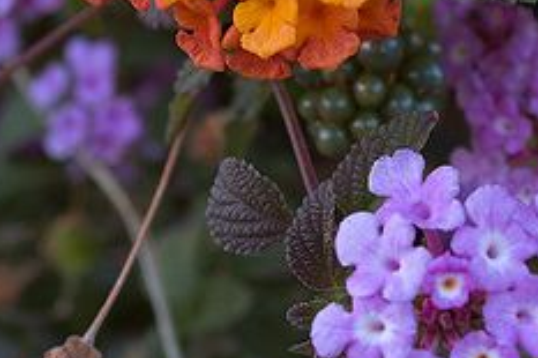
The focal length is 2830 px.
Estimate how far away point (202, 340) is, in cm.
43.2
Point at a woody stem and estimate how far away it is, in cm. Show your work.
Location: (139, 236)
Opposite edges: (91, 342), (185, 121)
Span in pixels = sqrt((185 - 91)^2 + (342 - 121)^2) = 240 px
Actual span: about 3.0 cm
Depth = focal length * actual span / span in pixels = 2830 * 3.0 / 240 = 35.4 cm
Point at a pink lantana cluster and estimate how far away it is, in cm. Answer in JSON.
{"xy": [534, 107], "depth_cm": 36.2}
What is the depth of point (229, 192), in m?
0.324
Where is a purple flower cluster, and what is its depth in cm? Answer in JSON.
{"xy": [456, 315], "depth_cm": 29.9}
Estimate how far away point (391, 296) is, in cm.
29.4
